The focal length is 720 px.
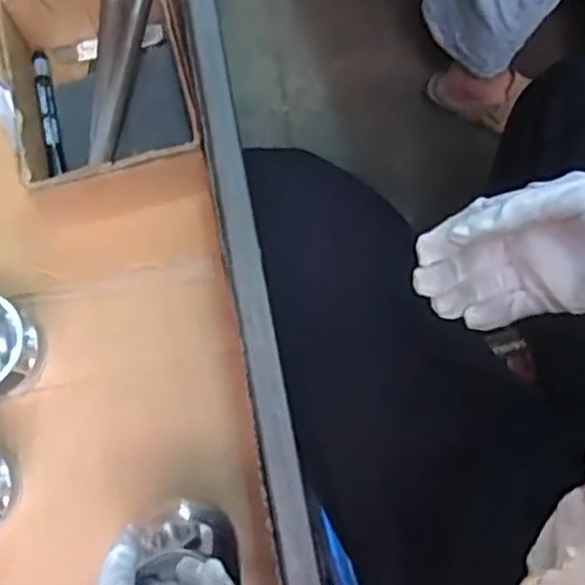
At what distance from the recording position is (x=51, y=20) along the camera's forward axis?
641 mm

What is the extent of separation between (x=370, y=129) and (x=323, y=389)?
2.349 ft

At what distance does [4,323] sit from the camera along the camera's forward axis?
22.31 inches

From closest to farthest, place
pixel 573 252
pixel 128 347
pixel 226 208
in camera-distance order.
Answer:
pixel 573 252, pixel 226 208, pixel 128 347

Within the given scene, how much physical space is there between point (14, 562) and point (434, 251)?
0.43 meters

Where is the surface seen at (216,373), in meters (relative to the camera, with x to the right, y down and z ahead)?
(-0.068, 0.071, 0.633)

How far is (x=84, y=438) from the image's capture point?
60.4cm

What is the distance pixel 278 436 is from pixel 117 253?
0.917 ft

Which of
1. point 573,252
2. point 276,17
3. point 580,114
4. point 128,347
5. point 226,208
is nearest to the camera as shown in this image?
point 573,252

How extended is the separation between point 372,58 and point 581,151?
46.4 cm

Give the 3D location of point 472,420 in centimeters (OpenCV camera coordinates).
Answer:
(14.0, 9.9, 57.4)

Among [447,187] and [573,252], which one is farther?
[447,187]

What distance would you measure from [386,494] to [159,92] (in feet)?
1.34

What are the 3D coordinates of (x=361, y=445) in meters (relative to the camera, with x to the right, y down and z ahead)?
(0.054, 0.120, 0.574)

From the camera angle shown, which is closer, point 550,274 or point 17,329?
point 550,274

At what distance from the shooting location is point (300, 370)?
1.897 feet

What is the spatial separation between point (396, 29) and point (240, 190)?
33.99 inches

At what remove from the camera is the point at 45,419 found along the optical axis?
61.1cm

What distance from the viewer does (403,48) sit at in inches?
47.40

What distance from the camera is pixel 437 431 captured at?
0.57 m

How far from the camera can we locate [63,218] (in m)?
0.63

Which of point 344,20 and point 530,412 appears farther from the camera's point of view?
point 344,20

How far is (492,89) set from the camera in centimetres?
113.2
